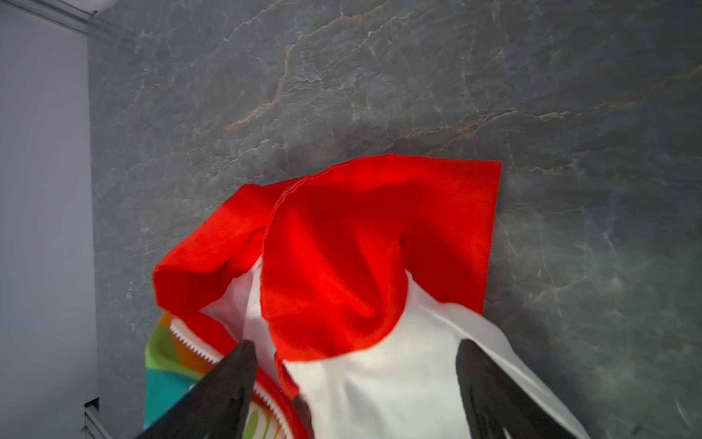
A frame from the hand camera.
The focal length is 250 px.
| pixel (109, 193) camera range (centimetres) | 43.4 |
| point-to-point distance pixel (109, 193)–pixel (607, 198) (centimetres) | 62.6 |
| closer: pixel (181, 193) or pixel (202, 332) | pixel (202, 332) |
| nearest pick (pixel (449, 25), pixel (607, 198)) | pixel (607, 198) |
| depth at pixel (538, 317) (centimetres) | 14.0 |
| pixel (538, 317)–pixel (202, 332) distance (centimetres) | 22.9 |
